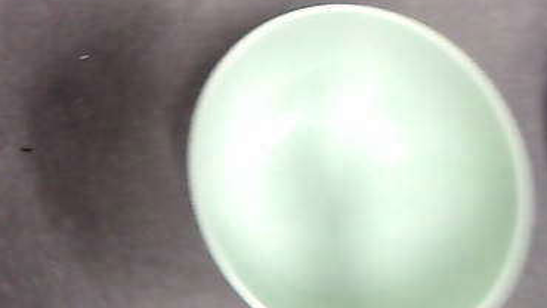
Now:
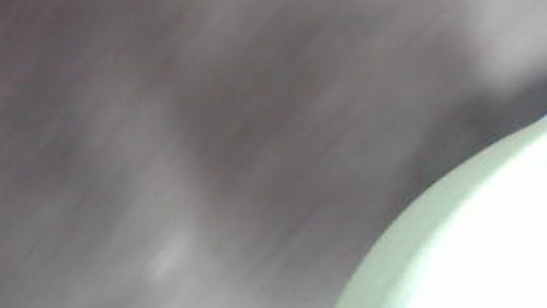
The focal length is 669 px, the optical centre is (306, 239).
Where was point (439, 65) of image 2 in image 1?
out of view
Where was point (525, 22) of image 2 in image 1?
out of view
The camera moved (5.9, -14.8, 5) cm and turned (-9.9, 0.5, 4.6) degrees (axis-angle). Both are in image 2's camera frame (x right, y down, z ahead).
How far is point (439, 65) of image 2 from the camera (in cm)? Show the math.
Match in image 1: out of view, so can't triangulate
Depth ≈ 28.7 cm
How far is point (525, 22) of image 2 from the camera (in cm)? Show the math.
Match in image 1: out of view, so can't triangulate
Depth ≈ 29.9 cm
